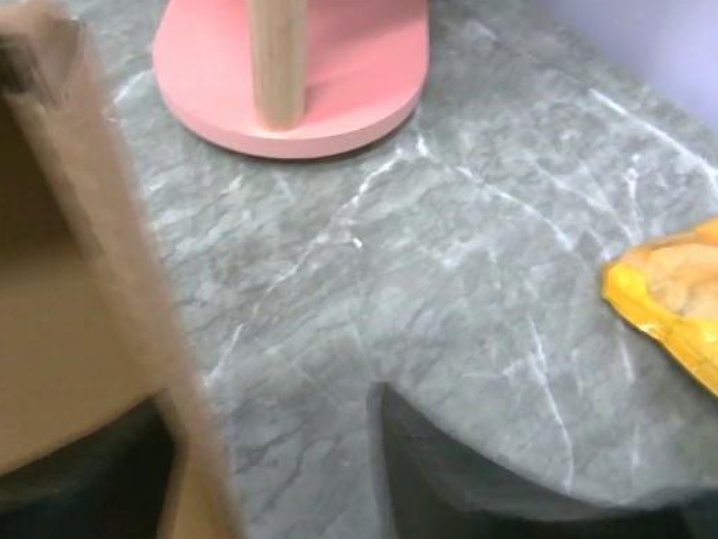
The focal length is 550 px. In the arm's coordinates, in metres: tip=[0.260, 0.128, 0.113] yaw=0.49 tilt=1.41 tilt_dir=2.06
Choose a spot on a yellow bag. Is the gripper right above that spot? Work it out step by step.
Yellow bag: at (669, 286)
Where the gripper would land: (287, 494)
Offset right in the image: about 0.186 m
Offset up in the image: about 0.094 m
Image right, in the arm's axes = (cos(yaw), sin(yaw)) = (cos(0.49), sin(0.49)) = (0.882, 0.471)
Image up, in the arm's axes = (-sin(yaw), cos(yaw)) = (-0.471, 0.882)
Move = offset right * image right + offset up * image up = 0.186 * (0.882, 0.471) + 0.094 * (-0.471, 0.882) = (0.120, 0.171) m
Target = tip + move = (0.260, 0.128) + (0.120, 0.171) = (0.380, 0.299) m
Distance to move = sqrt(0.120^2 + 0.171^2) = 0.209 m
Lined up (within 0.02 m)? 0.209 >= 0.02, so no
